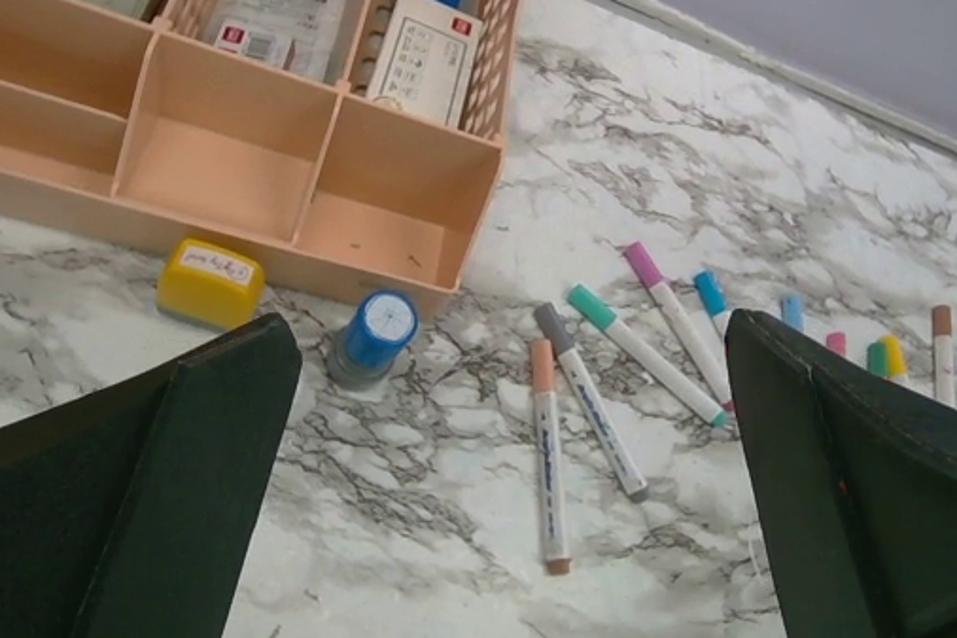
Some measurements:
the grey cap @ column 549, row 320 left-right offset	right: 1.1 cm
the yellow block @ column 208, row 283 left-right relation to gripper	left
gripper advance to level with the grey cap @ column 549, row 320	15.8 cm
